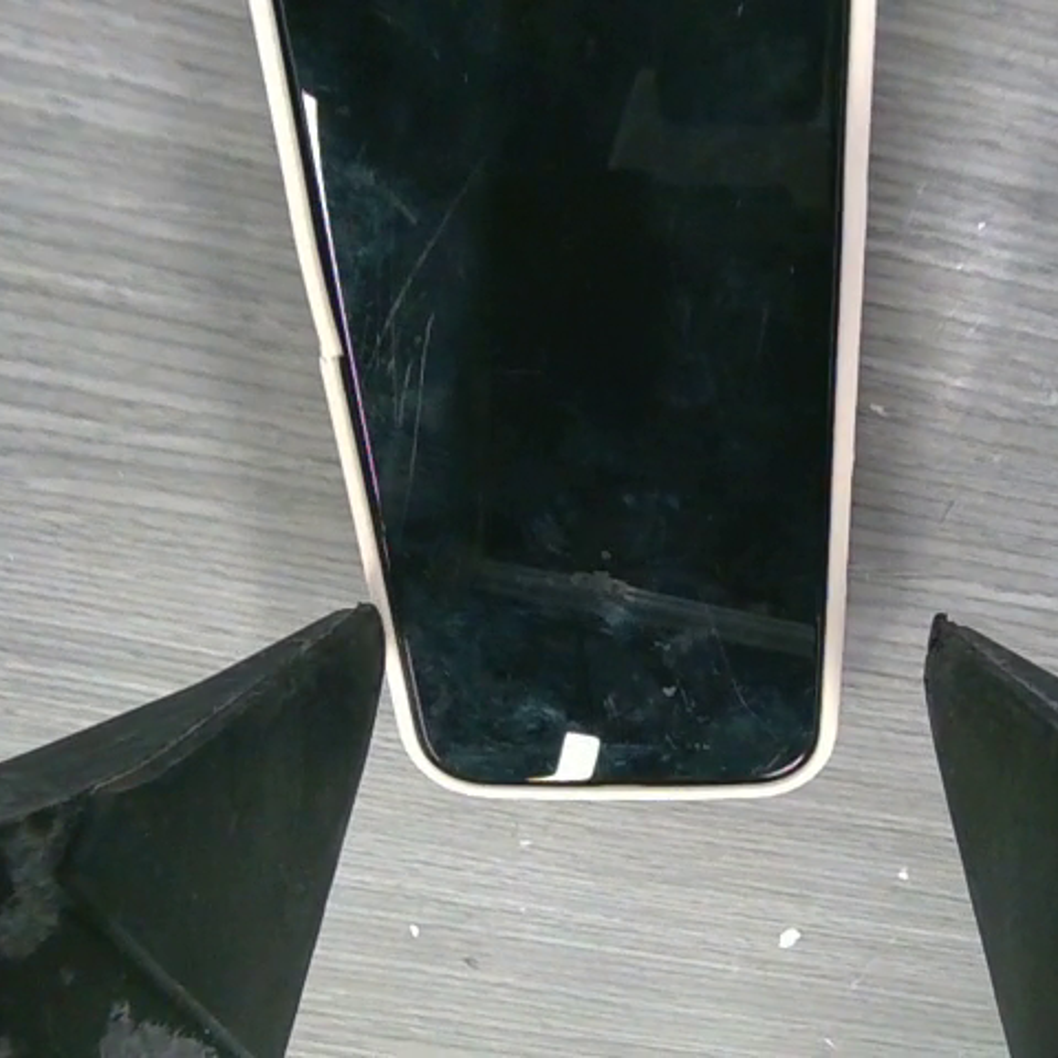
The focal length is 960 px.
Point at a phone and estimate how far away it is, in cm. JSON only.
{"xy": [574, 164], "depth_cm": 12.1}
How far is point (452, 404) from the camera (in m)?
0.136
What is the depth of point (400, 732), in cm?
18.0
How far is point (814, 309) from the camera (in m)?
0.130
